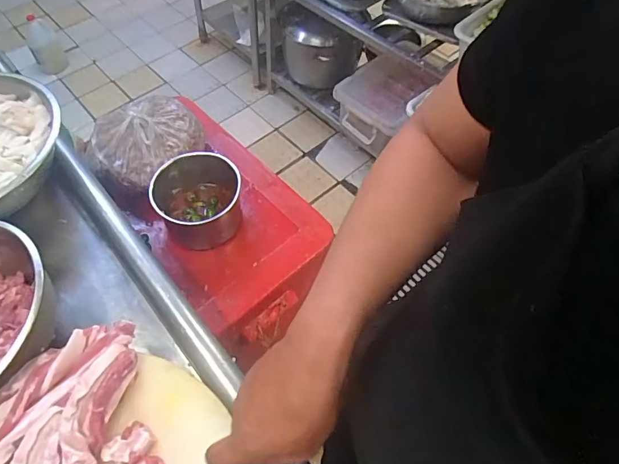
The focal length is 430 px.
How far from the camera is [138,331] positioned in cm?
63.0

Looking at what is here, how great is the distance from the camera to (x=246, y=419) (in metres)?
0.385

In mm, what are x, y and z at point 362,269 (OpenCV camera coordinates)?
(44, 31, 394)

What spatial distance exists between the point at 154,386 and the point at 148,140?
0.638 meters

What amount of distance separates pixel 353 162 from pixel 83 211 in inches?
49.93

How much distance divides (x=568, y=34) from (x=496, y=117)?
0.231 feet

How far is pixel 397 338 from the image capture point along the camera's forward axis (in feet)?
1.157

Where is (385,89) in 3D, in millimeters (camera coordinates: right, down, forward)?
(274, -531, 1592)

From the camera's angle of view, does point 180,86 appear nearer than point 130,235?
No

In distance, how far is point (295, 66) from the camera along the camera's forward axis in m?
1.747

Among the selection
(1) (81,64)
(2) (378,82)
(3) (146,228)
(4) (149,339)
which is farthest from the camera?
(1) (81,64)

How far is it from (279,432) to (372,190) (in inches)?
8.80

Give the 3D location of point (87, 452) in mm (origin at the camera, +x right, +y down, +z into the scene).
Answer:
(-234, 229, 456)

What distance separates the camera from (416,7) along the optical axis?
132.0 cm

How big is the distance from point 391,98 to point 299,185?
18.64 inches

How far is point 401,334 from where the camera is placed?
0.353m

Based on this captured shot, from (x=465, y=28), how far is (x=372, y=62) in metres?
0.433

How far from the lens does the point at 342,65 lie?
167.5 cm

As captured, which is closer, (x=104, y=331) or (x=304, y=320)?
(x=304, y=320)

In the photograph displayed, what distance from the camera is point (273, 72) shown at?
1865 millimetres

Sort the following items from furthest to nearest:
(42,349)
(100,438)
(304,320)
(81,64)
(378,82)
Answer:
(81,64) > (378,82) > (42,349) > (100,438) > (304,320)

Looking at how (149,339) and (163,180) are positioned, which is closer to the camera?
(149,339)

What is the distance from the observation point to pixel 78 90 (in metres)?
1.874
